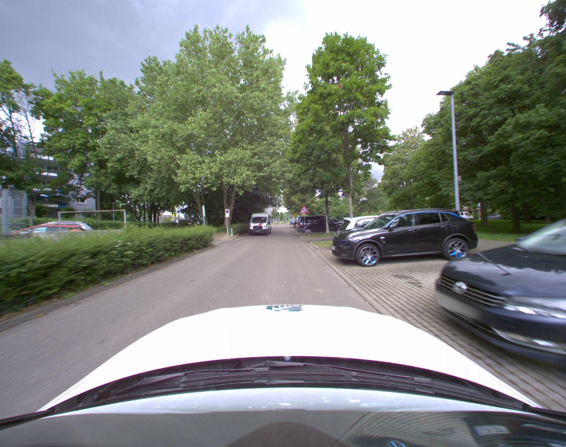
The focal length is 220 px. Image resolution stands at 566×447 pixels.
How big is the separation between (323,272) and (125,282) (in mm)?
5295

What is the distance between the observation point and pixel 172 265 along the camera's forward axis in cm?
808

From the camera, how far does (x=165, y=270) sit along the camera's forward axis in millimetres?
7185

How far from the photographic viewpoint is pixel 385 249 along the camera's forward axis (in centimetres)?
690

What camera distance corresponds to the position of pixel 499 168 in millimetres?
11849

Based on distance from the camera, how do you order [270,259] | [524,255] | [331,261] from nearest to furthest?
1. [524,255]
2. [331,261]
3. [270,259]

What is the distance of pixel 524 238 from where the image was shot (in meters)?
3.36

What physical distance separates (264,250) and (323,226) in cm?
1182

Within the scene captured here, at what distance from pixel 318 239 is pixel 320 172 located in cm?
522

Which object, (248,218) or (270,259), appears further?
(248,218)

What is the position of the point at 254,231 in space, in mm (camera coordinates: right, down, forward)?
(-3035, 842, 23761)

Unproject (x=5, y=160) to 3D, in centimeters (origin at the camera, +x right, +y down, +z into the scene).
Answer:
(-2948, -664, 2351)

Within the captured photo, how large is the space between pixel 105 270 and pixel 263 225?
1861 cm

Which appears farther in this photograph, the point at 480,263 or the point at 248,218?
the point at 248,218

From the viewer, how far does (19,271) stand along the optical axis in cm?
346

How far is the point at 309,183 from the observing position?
17280 mm

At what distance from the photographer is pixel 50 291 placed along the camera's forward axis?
408cm

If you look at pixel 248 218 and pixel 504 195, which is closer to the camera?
pixel 504 195

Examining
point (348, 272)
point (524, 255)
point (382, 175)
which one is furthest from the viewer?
point (382, 175)

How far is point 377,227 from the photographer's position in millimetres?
7129

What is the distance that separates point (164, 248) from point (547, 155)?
15.5m

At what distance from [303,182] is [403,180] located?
89.5ft

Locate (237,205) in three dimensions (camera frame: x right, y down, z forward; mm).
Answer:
(-6232, -2410, 30712)
